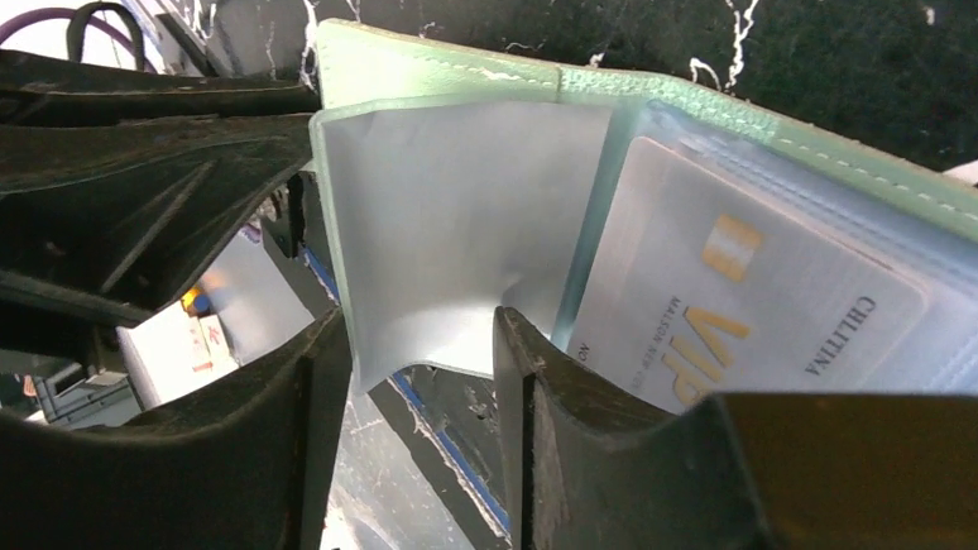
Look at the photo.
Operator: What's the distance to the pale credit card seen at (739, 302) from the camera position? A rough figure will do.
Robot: 4 in
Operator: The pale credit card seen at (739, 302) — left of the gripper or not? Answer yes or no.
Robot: no
